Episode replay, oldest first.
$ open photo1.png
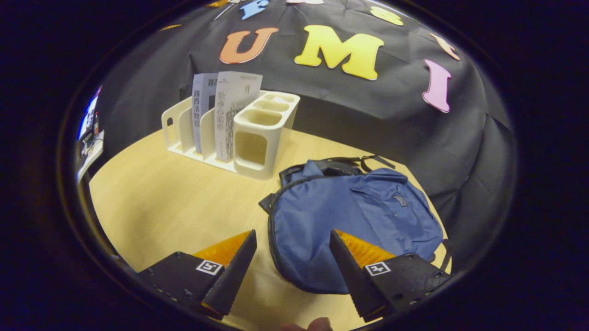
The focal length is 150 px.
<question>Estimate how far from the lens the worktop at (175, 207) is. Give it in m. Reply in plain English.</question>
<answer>Approximately 0.265 m.</answer>
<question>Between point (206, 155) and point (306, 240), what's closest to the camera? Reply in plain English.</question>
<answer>Going with point (306, 240).</answer>
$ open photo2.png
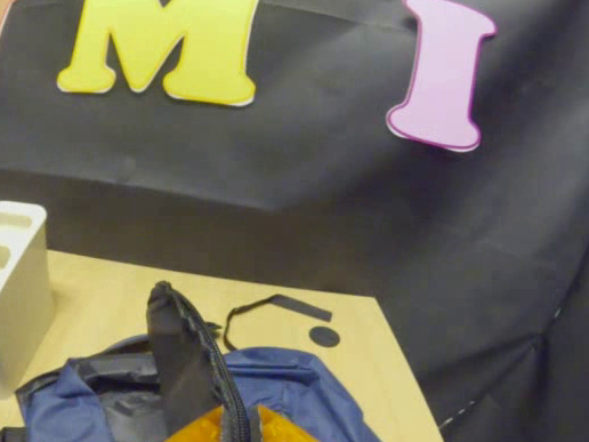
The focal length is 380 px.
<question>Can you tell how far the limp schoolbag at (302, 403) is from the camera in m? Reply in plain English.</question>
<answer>I'd say 0.405 m.</answer>
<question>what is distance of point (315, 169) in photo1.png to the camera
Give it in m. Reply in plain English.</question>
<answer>Depth: 0.353 m.</answer>
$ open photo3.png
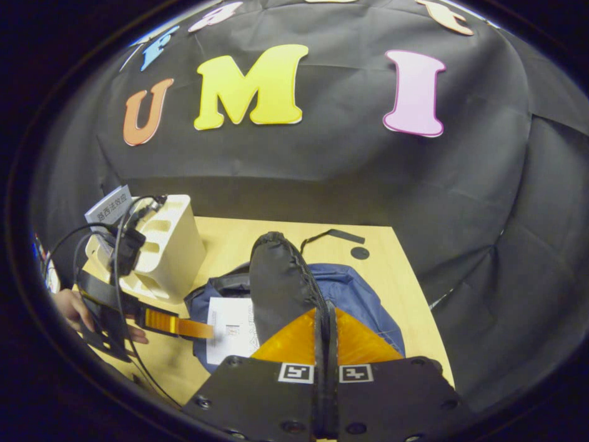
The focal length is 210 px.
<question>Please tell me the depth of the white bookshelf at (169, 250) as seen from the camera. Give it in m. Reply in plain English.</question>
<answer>I'd estimate 0.387 m.</answer>
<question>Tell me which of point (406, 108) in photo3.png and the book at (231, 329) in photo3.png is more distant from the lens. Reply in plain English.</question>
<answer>The more distant is point (406, 108) in photo3.png.</answer>
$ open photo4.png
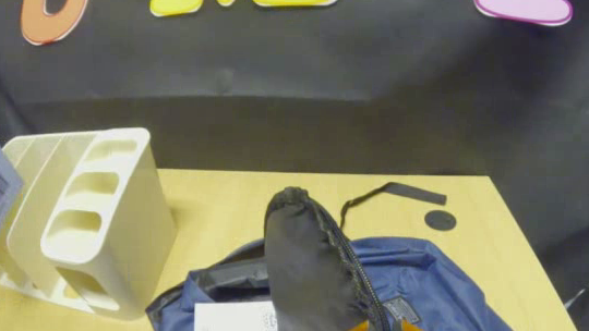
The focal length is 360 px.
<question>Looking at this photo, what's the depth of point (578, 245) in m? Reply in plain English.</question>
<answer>Estimated at 0.633 m.</answer>
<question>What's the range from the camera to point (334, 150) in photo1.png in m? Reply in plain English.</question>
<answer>Depth: 0.602 m.</answer>
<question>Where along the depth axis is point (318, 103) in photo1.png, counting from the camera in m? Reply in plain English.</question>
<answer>Around 0.574 m.</answer>
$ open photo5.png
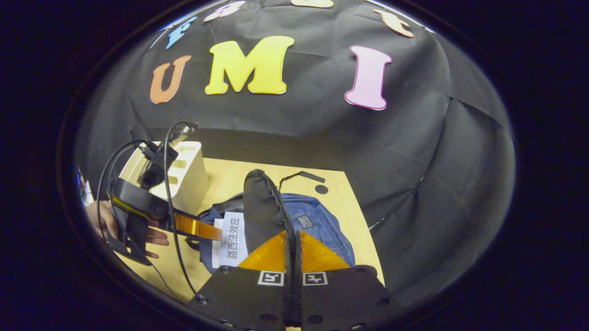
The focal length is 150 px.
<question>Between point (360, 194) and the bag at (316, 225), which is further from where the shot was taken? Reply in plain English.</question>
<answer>point (360, 194)</answer>
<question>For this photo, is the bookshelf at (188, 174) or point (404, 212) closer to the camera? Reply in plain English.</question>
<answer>Closer: the bookshelf at (188, 174)</answer>
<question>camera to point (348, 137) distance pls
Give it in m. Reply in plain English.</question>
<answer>The depth is 0.566 m.</answer>
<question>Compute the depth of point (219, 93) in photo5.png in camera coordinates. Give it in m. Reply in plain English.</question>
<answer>About 0.482 m from the camera.</answer>
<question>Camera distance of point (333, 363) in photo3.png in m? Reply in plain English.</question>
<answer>Depth: 0.069 m.</answer>
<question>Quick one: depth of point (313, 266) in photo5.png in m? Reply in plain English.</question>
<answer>It's roughly 0.080 m from the lens.</answer>
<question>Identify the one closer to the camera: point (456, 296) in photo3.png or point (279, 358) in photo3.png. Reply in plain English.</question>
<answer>It looks like point (279, 358) in photo3.png is nearer.</answer>
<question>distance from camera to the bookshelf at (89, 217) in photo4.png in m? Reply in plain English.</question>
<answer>Roughly 0.420 m from the viewpoint.</answer>
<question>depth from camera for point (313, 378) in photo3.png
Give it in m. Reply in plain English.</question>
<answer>That's 0.057 m.</answer>
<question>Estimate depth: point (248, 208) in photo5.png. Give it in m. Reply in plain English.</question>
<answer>Close to 0.185 m.</answer>
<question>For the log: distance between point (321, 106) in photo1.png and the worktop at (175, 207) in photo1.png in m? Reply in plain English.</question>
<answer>roughly 0.664 m</answer>
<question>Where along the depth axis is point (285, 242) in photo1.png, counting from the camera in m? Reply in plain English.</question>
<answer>About 0.218 m from the camera.</answer>
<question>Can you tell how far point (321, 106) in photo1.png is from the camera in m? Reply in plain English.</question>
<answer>It's 0.579 m away.</answer>
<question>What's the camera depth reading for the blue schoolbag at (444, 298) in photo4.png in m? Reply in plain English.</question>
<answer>Depth: 0.374 m.</answer>
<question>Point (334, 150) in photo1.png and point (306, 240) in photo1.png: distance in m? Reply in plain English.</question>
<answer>Close to 0.482 m.</answer>
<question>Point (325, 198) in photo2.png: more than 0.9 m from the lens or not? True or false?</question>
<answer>false</answer>
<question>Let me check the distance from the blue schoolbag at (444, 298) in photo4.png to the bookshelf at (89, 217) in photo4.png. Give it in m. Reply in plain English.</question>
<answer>Just about 0.472 m.</answer>
